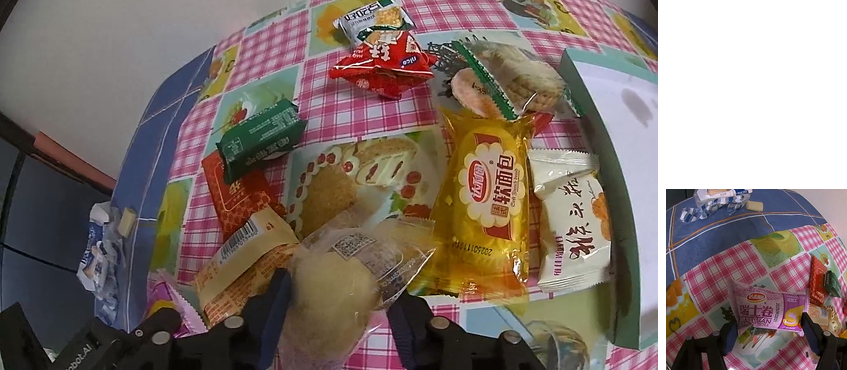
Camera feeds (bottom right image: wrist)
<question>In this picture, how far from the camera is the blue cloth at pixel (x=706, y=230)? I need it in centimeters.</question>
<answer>Looks like 15.9 cm.</answer>
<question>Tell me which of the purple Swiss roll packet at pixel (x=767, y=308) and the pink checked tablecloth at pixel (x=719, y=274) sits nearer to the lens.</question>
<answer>I'd say the purple Swiss roll packet.</answer>
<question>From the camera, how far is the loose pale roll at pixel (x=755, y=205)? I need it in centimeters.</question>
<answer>It's about 19.6 cm away.</answer>
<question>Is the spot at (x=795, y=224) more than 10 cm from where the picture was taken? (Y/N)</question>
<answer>Y</answer>
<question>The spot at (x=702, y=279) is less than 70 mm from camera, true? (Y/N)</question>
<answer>N</answer>
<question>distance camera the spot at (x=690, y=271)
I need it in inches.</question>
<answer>5.2 in from the camera.</answer>
